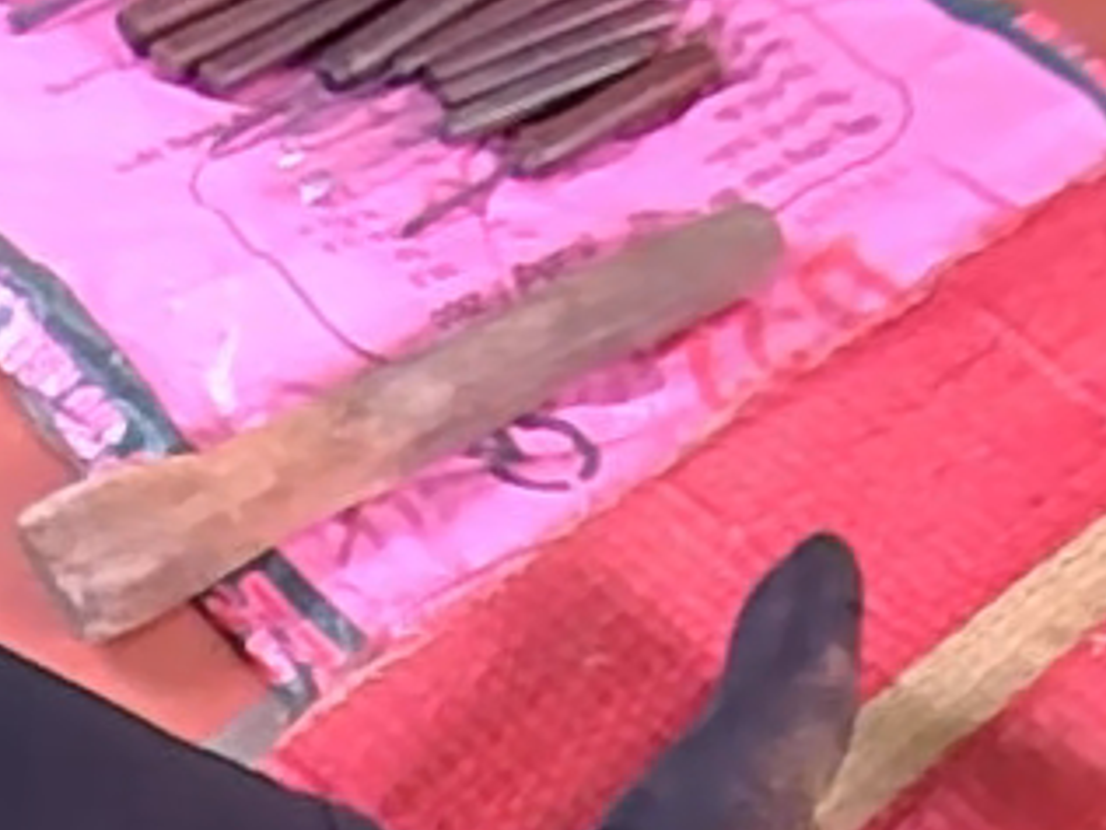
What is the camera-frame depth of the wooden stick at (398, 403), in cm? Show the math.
Edge pixels: (48, 589), (779, 223)
Real size across the line of sight ≈ 31.1 cm
Size in the image = √((779 - 48)² + (589 - 223)²) = 818 px
Focal length ≈ 2050 px
Depth = focal length × real size / size in the image = 2050 × 31.1 / 818 = 77.9 cm
